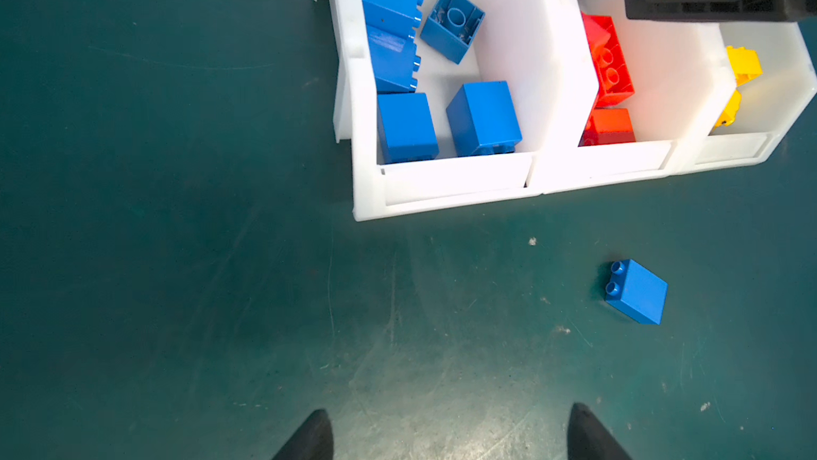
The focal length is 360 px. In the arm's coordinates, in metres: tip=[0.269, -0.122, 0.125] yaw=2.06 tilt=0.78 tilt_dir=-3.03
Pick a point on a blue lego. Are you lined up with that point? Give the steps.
Blue lego: pixel (637, 291)
Going straight down, the gripper lands at: (373, 350)
Gap right in the picture: about 0.183 m
Gap up in the picture: about 0.029 m
Picture right, in the arm's axes = (cos(yaw), sin(yaw)) = (cos(2.06), sin(2.06)) = (-0.470, 0.883)
Picture up, in the arm's axes = (-sin(yaw), cos(yaw)) = (-0.883, -0.470)
Move = gap right * picture right + gap up * picture up = 0.183 * (-0.470, 0.883) + 0.029 * (-0.883, -0.470) = (-0.112, 0.148) m
Goal = tip + move = (0.269, -0.122) + (-0.112, 0.148) = (0.157, 0.026) m
Distance to move = sqrt((-0.112)^2 + 0.148^2) = 0.186 m
Lined up (within 0.02 m)? 0.186 >= 0.02, so no
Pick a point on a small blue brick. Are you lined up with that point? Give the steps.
Small blue brick: pixel (456, 17)
Going straight down, the gripper lands at: (373, 350)
Gap right in the picture: about 0.044 m
Gap up in the picture: about 0.201 m
Picture right, in the arm's axes = (cos(yaw), sin(yaw)) = (cos(2.06), sin(2.06)) = (-0.470, 0.883)
Picture up, in the arm's axes = (-sin(yaw), cos(yaw)) = (-0.883, -0.470)
Move = gap right * picture right + gap up * picture up = 0.044 * (-0.470, 0.883) + 0.201 * (-0.883, -0.470) = (-0.198, -0.056) m
Goal = tip + move = (0.269, -0.122) + (-0.198, -0.056) = (0.071, -0.178) m
Distance to move = sqrt((-0.198)^2 + (-0.056)^2) = 0.206 m
Lined up (within 0.02 m)? 0.206 >= 0.02, so no
